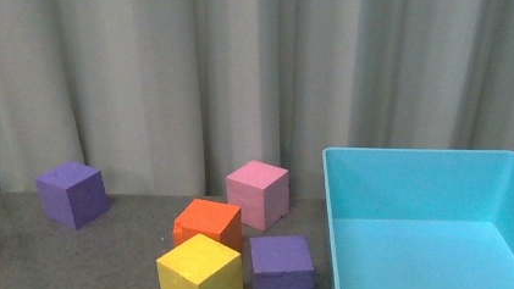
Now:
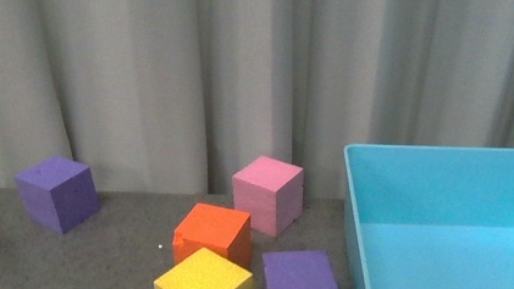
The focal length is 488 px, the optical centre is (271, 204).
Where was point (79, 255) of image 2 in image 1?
[91, 246]
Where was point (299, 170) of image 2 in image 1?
[285, 171]
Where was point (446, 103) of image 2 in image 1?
[415, 112]
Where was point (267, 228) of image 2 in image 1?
[257, 223]
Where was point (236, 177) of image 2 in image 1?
[229, 178]
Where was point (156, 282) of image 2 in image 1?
[159, 260]
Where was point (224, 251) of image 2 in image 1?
[217, 236]
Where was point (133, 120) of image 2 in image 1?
[139, 129]
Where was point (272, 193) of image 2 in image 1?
[261, 190]
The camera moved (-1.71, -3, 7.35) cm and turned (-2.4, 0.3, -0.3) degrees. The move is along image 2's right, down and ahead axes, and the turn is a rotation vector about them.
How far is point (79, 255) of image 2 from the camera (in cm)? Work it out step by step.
Match in image 1: (91, 246)
Lens distortion: small
With the camera's turn undone = (91, 246) rotated by (2.4, -0.3, 0.3) degrees = (88, 225)
Disparity in y = 225 − 255 = -30 px
Pixels from centre = 225 − 204 = 21 px
Depth = (focal length × move down − pixels from centre × move ahead) ÷ disparity = (488 × (-3) − 21 × 7.35) ÷ (-30) = (-1464 − 154.35) ÷ (-30) = -1618.35 ÷ (-30) = 53.9 cm
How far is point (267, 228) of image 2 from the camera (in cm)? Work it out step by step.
Match in image 1: (257, 223)
Lens distortion: small
With the camera's turn undone = (257, 223) rotated by (2.4, -0.3, 0.3) degrees = (254, 202)
Disparity in y = 202 − 228 = -26 px
Pixels from centre = 202 − 204 = -2 px
Depth = (focal length × move down − pixels from centre × move ahead) ÷ disparity = (488 × (-3) − (-2) × 7.35) ÷ (-26) = (-1464 − (-14.7)) ÷ (-26) = -1449.3 ÷ (-26) = 55.7 cm
